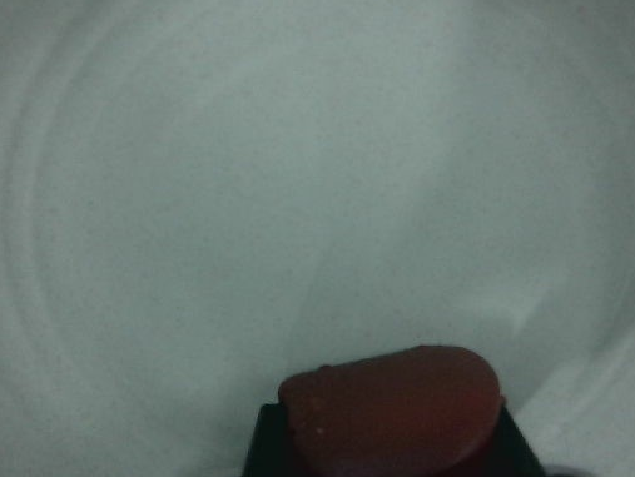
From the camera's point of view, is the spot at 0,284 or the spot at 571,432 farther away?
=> The spot at 571,432.
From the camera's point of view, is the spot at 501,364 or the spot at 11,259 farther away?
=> The spot at 501,364.
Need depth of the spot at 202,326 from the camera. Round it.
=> Roughly 15cm from the viewpoint.
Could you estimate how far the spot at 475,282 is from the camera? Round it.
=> The spot at 475,282 sits about 14cm away.
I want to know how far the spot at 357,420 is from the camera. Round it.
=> It's about 13cm away.
